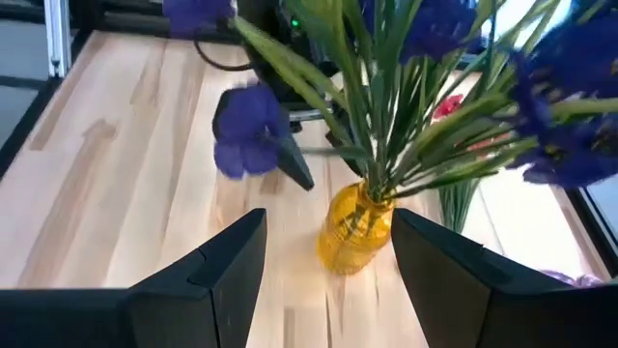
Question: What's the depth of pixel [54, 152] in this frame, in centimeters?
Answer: Close to 37.7 cm.

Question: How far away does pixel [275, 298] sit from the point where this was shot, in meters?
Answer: Roughly 0.321 m from the viewpoint.

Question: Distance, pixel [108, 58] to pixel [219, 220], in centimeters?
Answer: About 32.7 cm.

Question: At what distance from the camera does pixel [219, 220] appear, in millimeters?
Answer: Its depth is about 357 mm.

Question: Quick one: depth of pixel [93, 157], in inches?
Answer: Around 14.9 in.

